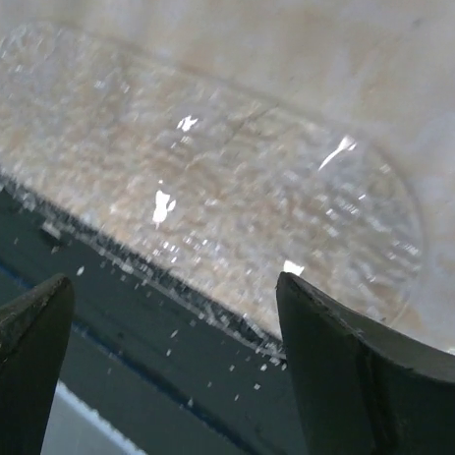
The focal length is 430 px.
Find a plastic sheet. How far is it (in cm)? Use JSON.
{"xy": [236, 190], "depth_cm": 21.9}
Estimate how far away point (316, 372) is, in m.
0.107
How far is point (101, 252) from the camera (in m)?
0.274
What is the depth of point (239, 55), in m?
0.205
